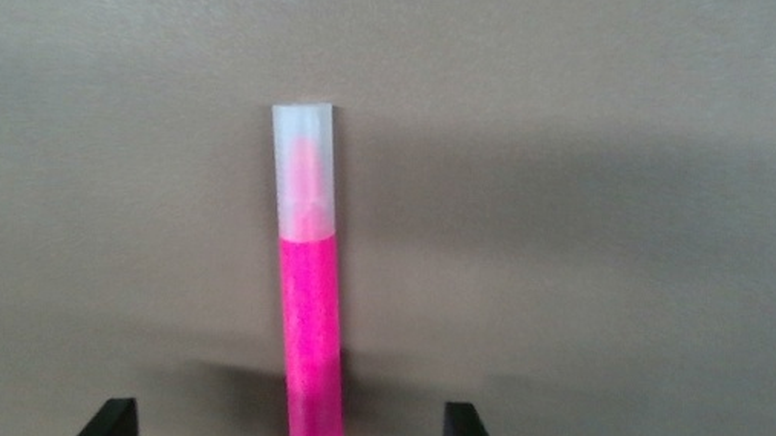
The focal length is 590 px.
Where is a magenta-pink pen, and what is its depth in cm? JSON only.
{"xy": [303, 127], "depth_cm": 15.1}
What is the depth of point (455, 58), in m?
0.152
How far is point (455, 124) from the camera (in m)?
0.156
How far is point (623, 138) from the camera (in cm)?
15.2
